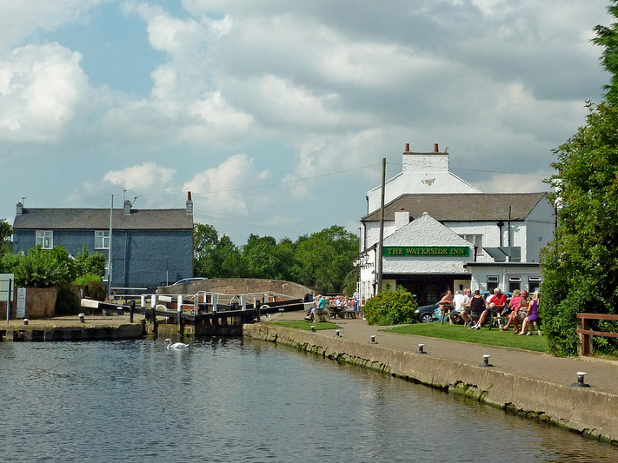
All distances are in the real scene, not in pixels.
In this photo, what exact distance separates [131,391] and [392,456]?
31.9ft

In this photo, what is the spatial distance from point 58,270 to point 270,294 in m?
21.1

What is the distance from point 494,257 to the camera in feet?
170

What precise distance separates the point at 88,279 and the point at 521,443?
152 feet

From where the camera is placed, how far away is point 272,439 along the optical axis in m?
14.1

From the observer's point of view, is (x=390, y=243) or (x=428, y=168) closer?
(x=390, y=243)

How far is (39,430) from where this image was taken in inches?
588

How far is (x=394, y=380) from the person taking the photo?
2175cm

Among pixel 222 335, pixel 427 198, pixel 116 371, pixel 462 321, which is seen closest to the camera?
pixel 116 371

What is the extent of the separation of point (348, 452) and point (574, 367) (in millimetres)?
6465

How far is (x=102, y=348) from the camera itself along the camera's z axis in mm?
33308

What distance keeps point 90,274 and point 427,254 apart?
30178mm

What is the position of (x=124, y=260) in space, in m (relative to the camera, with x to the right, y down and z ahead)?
(-17.68, 2.75, 77.55)

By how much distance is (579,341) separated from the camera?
19238 millimetres

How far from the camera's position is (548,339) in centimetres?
2008

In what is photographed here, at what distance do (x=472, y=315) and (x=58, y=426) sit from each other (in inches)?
701

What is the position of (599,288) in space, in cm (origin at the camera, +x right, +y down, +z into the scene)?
(693, 137, 1928)

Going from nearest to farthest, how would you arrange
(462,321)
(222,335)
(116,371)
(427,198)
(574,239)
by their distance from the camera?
(574,239)
(116,371)
(462,321)
(222,335)
(427,198)

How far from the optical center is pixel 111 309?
50.2 m

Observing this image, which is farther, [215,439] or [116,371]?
[116,371]

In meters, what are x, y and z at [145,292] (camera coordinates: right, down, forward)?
(-15.05, 5.60, 74.43)

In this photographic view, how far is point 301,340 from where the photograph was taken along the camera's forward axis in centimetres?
3291
